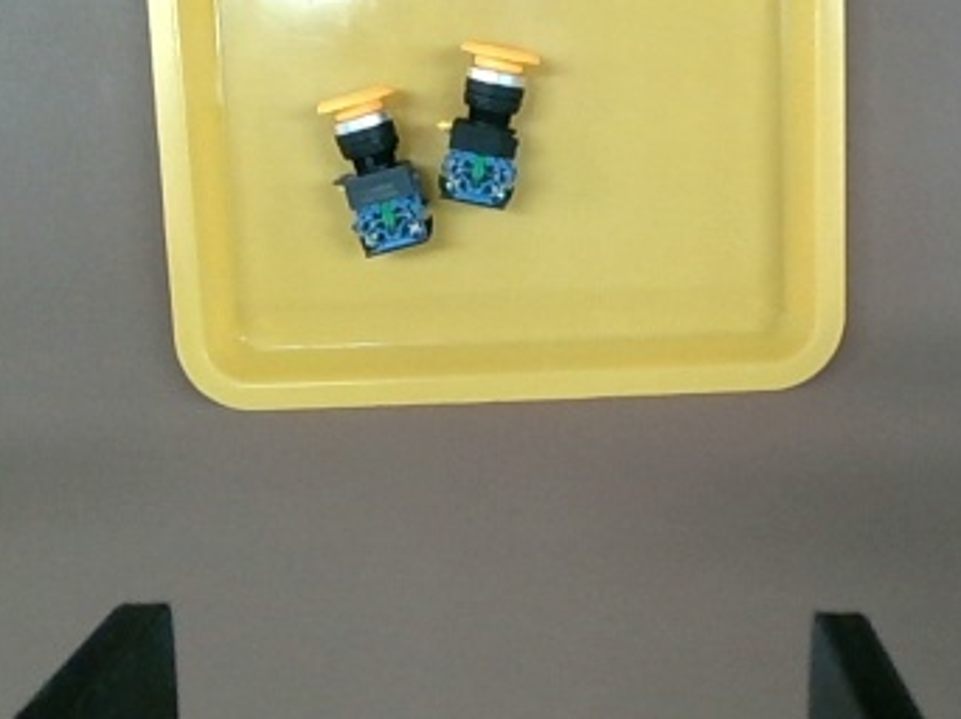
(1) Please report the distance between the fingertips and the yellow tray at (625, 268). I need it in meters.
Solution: Distance is 0.409 m.
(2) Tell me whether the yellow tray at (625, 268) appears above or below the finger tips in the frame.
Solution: The yellow tray at (625, 268) appears above the finger tips in the frame.
